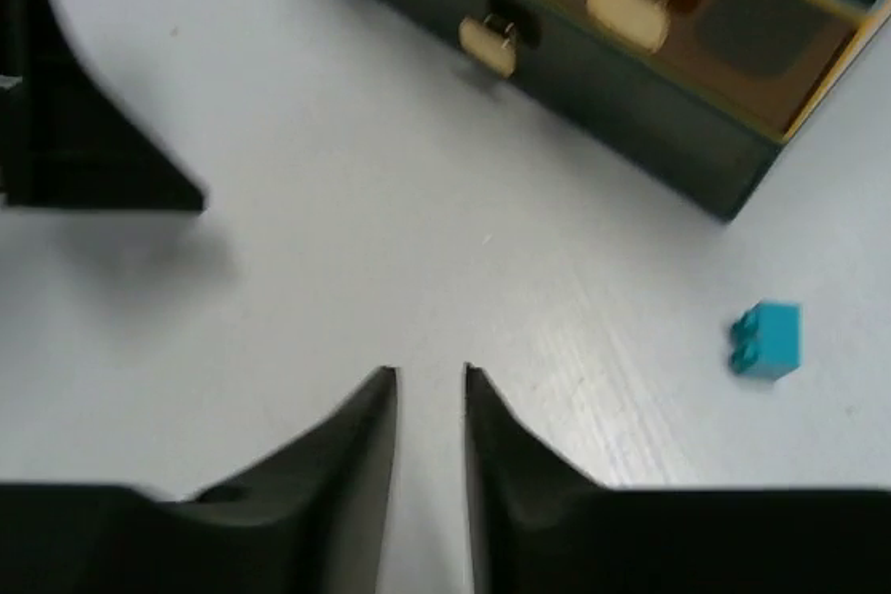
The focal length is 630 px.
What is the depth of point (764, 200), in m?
0.355
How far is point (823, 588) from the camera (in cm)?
3.1
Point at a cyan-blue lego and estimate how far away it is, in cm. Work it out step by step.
Pixel: (767, 334)
Edge pixels: (764, 300), (764, 377)
Size in the image = 377 − 300 = 77 px
Physical size ≈ 3.8 cm
Distance from the camera = focal length × physical size ÷ size in the image = 630 × 3.8 ÷ 77 = 31.1 cm
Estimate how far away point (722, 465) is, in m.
0.312
